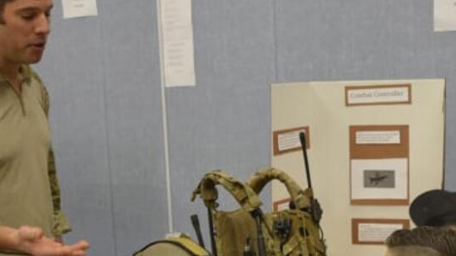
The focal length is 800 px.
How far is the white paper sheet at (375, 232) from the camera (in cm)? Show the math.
Opposite edges: (353, 225), (403, 227)
Actual size ≈ 20.3 cm
Apparent size = sqrt((403 - 353)^2 + (227 - 225)^2) = 50 px
Distance = focal length * actual size / apparent size = 800 * 20.3 / 50 = 324.8 cm
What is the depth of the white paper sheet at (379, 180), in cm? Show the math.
Opposite edges: (349, 179), (408, 179)
Actual size ≈ 23.2 cm
Apparent size = 408 - 349 = 59 px
Distance = focal length * actual size / apparent size = 800 * 23.2 / 59 = 314.6 cm
